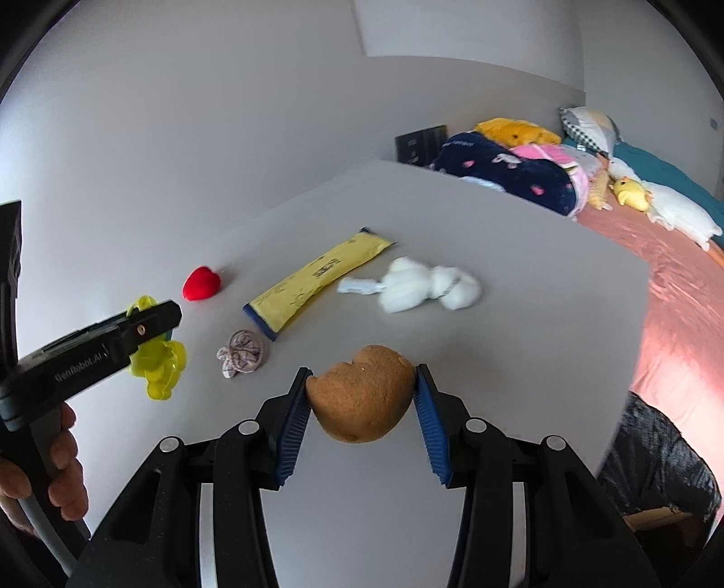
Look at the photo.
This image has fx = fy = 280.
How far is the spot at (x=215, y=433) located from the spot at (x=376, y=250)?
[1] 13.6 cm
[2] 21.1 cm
2

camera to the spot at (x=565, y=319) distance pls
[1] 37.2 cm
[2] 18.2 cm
2

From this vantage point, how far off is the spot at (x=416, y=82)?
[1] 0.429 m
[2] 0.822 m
1

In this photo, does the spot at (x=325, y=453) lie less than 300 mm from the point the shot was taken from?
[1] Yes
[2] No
1

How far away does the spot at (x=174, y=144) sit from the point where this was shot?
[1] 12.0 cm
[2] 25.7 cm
2

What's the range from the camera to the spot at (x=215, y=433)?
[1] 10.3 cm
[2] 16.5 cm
2

